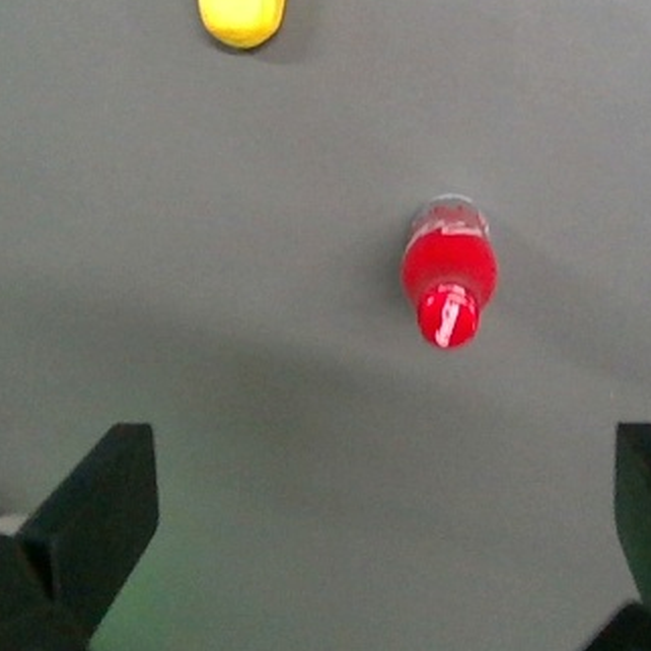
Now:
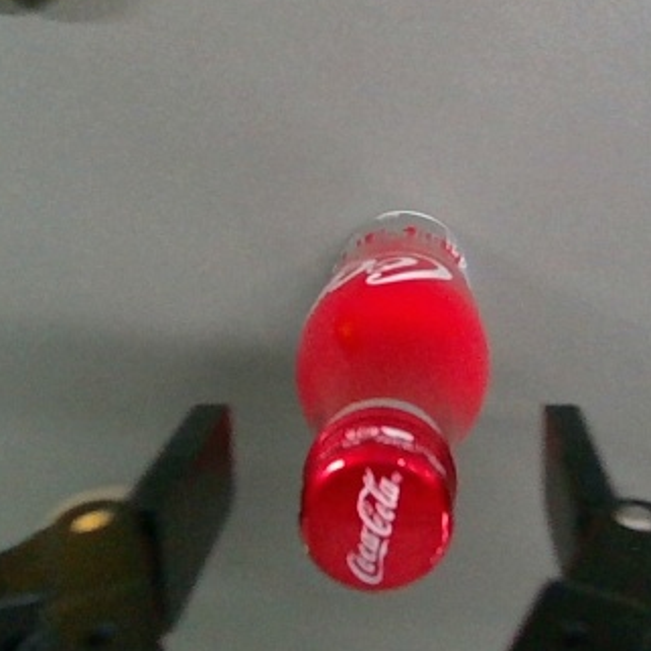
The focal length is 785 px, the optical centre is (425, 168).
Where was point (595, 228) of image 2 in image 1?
[566, 217]
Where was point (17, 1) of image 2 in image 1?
[241, 47]
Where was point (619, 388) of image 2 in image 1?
[571, 314]
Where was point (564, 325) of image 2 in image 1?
[542, 273]
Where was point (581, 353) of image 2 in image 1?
[550, 291]
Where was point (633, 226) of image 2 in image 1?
[590, 218]
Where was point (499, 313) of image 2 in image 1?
[504, 261]
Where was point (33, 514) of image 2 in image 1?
[213, 350]
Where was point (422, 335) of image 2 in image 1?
[466, 256]
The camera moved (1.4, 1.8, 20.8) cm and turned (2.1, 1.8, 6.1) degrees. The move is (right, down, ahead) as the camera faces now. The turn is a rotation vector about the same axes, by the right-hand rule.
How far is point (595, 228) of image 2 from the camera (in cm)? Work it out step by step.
In image 1: (566, 217)
Lens distortion: small
With the camera's turn undone = (566, 217) rotated by (-2.1, -1.8, -6.1) degrees = (547, 232)
Disparity in x = 547 − 595 = -48 px
Pixels from centre = 547 − 425 = 122 px
Depth = (focal length × move right − pixels from centre × move ahead) ÷ disparity = (785 × 1.4 − 122 × 20.8) ÷ (-48) = (1099 − 2537.6) ÷ (-48) = -1438.6 ÷ (-48) = 30.0 cm
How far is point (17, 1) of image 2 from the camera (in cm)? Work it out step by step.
In image 1: (241, 47)
Lens distortion: small
With the camera's turn undone = (241, 47) rotated by (-2.1, -1.8, -6.1) degrees = (205, 97)
Disparity in x = 205 − 17 = 188 px
Pixels from centre = 205 − 425 = -220 px
Depth = (focal length × move right − pixels from centre × move ahead) ÷ disparity = (785 × 1.4 − (-220) × 20.8) ÷ 188 = (1099 − (-4576)) ÷ 188 = 5675 ÷ 188 = 30.2 cm
